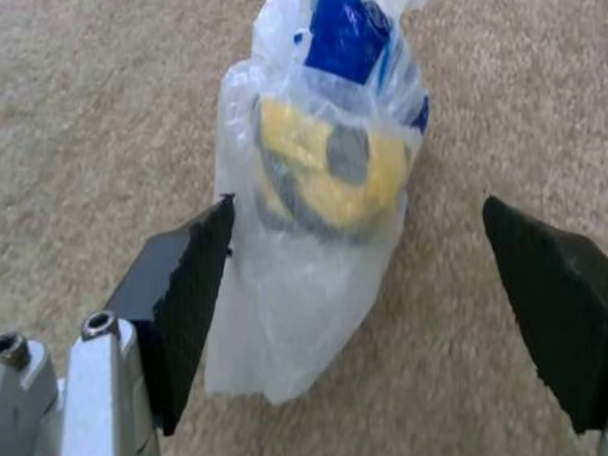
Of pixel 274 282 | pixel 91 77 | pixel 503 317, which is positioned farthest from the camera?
pixel 91 77

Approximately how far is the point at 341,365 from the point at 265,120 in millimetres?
74

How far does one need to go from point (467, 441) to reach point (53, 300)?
0.556 ft

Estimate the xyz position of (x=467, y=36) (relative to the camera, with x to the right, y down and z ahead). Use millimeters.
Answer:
(89, -79, 209)

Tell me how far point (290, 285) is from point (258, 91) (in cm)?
4.5

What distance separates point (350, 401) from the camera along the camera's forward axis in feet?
0.462

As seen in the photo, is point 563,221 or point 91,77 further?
point 91,77

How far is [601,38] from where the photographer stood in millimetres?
197

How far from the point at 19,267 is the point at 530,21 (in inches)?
10.65

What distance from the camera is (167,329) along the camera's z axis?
8.9cm

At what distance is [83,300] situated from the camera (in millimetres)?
170

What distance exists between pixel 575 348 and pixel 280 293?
0.246 feet

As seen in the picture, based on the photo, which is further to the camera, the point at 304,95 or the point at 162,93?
the point at 162,93

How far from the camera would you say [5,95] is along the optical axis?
229 millimetres

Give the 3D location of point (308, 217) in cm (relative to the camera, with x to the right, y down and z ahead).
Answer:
(0.1, -0.2, 11.4)

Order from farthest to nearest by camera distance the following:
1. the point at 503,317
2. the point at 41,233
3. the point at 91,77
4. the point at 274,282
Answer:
the point at 91,77 > the point at 41,233 > the point at 503,317 > the point at 274,282

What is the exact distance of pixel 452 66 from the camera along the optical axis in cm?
20.1

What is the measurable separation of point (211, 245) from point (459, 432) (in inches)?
3.75

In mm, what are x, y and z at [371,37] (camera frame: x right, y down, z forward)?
(23, -49, 132)

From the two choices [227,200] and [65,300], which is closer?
[227,200]

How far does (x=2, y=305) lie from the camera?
0.570ft

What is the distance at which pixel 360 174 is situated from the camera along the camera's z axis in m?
0.115

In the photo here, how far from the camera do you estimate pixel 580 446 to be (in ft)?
0.411
